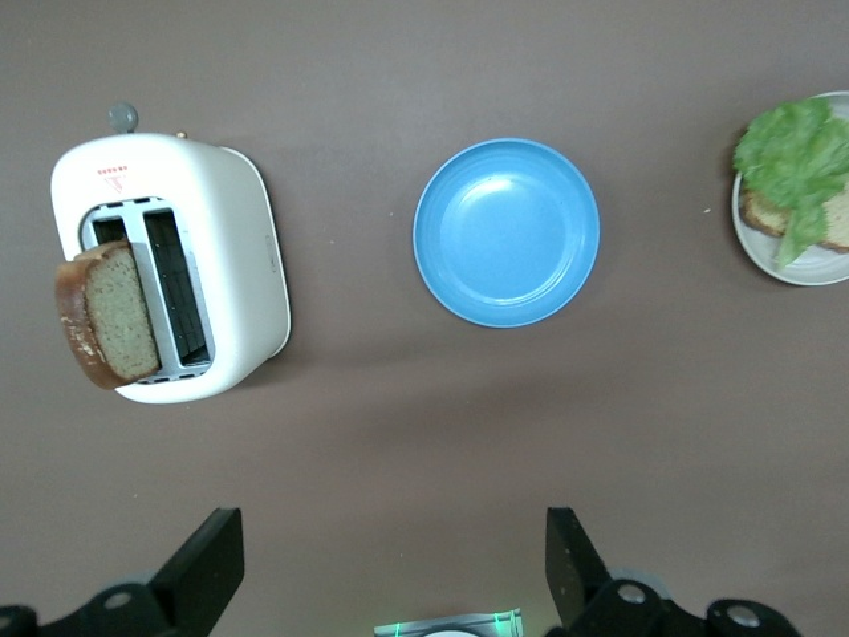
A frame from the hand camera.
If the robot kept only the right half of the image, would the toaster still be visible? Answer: No
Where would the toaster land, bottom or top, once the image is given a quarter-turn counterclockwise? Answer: Bottom
